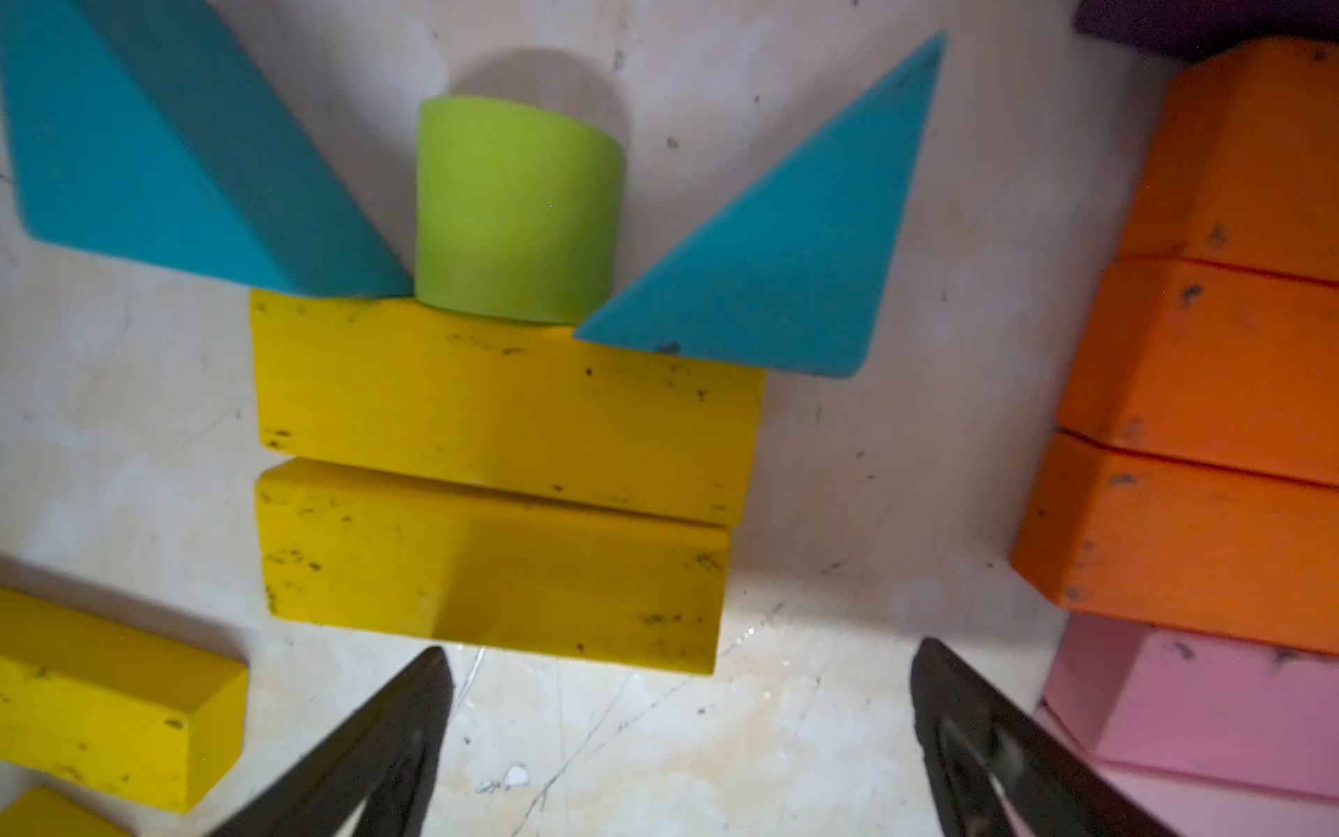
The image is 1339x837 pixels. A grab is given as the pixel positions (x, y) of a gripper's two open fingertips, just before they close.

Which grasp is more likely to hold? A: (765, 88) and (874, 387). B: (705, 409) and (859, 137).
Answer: A

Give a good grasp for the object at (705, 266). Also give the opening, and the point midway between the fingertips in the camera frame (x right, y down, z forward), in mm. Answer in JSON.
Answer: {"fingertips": [[695, 150], [852, 402]], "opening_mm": 50, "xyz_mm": [19, -22, 84]}

